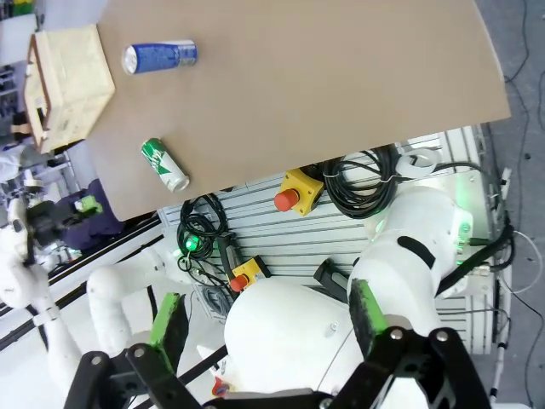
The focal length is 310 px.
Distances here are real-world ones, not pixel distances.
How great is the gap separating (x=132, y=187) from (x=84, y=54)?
1.410 ft

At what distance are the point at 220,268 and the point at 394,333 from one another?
89.1 cm

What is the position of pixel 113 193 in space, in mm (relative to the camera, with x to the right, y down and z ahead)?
(-574, -59, 1014)

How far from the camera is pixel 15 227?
47.8 cm

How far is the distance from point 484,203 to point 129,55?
2.099ft

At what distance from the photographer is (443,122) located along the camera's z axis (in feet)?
1.07

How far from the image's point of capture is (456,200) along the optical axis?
454 mm

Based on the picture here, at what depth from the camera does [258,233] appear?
2.701 ft

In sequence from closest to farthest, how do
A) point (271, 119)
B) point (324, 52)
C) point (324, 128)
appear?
point (324, 52) < point (324, 128) < point (271, 119)

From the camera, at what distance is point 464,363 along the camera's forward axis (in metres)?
0.08

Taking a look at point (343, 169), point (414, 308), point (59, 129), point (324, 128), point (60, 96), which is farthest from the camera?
point (59, 129)

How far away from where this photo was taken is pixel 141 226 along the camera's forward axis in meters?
2.56

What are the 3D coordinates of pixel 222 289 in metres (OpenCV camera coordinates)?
(-0.168, 0.264, 1.002)

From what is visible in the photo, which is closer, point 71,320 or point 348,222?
point 348,222

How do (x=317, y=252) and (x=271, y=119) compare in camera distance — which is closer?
(x=271, y=119)

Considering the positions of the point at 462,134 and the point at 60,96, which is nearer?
the point at 462,134

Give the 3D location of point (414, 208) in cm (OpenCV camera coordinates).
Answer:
(22.1, -0.3, 45.0)

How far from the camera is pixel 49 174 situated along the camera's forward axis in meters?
3.98

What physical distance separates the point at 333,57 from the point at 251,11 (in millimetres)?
160

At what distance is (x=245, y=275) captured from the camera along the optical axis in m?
0.83

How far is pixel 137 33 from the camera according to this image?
60.1cm

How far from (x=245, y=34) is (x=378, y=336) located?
478 millimetres

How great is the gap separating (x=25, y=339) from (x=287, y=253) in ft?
4.77
